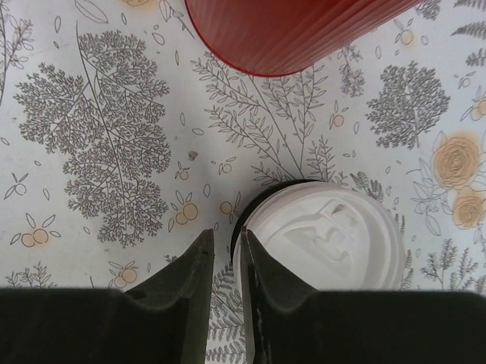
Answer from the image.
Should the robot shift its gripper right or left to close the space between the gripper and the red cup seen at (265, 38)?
Right
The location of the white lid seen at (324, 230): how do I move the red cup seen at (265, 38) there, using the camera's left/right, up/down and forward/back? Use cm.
Right: 3.9 cm, then down: 8.9 cm, then forward: 4.4 cm
